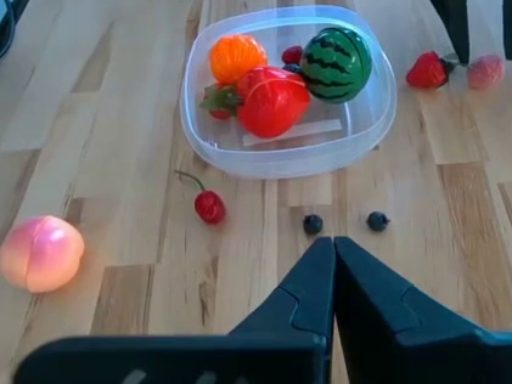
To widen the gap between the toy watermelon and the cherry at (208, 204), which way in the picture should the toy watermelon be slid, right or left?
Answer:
right
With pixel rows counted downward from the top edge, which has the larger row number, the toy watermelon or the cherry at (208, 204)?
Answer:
the cherry
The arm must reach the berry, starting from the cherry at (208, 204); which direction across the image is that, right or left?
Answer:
right
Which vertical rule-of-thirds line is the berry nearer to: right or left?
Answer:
right
